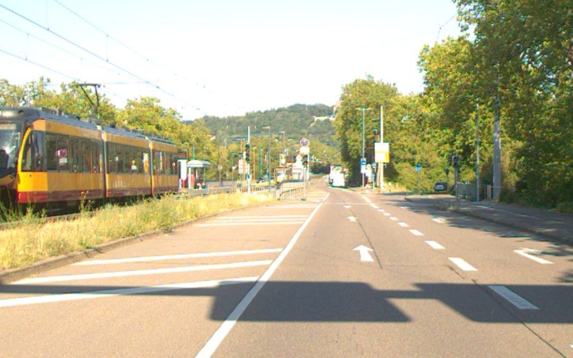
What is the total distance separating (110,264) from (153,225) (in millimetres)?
8930

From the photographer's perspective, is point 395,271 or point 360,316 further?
point 395,271

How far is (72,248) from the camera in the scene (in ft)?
64.9

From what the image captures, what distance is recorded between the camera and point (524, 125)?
55500 millimetres

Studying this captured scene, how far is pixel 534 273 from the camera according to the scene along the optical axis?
18587 mm

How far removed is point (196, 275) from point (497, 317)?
620cm

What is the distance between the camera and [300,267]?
18941 millimetres

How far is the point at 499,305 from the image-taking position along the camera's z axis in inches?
527

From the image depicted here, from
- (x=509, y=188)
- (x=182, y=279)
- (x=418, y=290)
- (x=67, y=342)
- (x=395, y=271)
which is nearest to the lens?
(x=67, y=342)

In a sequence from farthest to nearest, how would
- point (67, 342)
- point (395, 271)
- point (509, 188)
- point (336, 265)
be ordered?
point (509, 188), point (336, 265), point (395, 271), point (67, 342)

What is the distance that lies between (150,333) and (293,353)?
1.77 metres

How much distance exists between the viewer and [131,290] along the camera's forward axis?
48.5 ft

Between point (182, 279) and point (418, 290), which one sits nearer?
point (418, 290)

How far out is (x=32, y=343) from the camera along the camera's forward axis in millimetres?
9952

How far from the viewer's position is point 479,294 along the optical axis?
48.6 ft

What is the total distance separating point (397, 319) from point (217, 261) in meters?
8.72

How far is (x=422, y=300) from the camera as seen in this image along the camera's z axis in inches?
543

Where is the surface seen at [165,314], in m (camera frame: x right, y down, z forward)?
(-1.32, 1.42, 12.16)

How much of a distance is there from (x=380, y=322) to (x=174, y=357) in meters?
3.14

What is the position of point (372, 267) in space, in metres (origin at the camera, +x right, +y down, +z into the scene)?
(1.54, 1.51, 19.32)

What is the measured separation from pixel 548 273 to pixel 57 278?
8118mm

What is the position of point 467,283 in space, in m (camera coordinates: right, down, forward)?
(2.75, 1.52, 16.46)

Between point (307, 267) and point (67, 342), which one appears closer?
point (67, 342)
